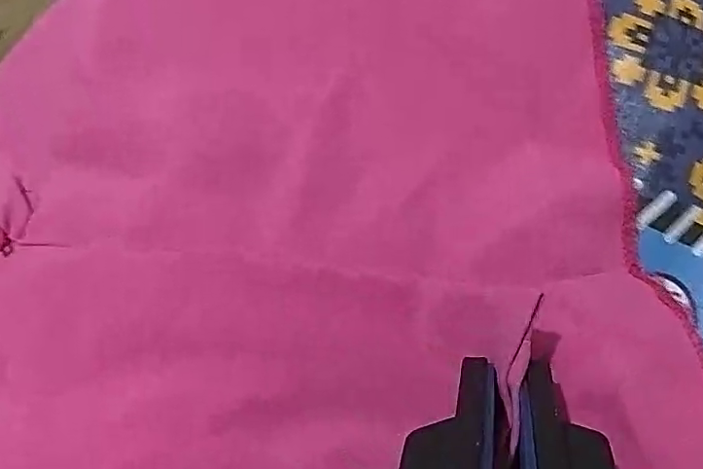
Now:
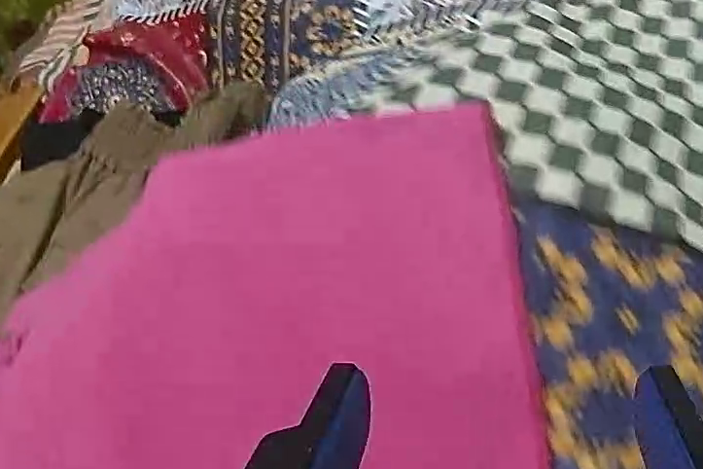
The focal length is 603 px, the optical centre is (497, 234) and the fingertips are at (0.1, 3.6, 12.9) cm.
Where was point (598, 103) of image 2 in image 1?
out of view
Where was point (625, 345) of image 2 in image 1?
out of view
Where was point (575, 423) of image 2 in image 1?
[640, 50]
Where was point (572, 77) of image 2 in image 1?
out of view
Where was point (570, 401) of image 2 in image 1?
[634, 23]
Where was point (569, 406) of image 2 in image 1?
[633, 29]
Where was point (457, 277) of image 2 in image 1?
out of view
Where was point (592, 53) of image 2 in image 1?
out of view
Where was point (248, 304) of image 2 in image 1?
out of view
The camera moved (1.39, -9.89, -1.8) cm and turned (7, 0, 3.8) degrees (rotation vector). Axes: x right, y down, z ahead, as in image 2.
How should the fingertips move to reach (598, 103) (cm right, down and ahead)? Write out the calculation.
In image 1: out of view, so can't triangulate
Estimated depth ≈ 26.1 cm
Right of the camera ≈ 4.5 cm
Down from the camera ≈ -5.8 cm
From the fingertips = (right, down, depth) - fingertips = (4.5, -5.8, 26.1) - (0.1, 3.6, 12.9) = (4.4, -9.4, 13.2) cm
Would the fingertips close on that exact spot? no
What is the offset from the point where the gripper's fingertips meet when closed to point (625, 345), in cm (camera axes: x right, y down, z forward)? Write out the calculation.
In image 1: out of view, so can't triangulate
Estimated depth ≈ 20.5 cm
Right of the camera ≈ 4.5 cm
Down from the camera ≈ 3.9 cm
From the fingertips = (right, down, depth) - fingertips = (4.5, 3.9, 20.5) - (0.1, 3.6, 12.9) = (4.4, 0.3, 7.6) cm
Would the fingertips close on that exact spot? no
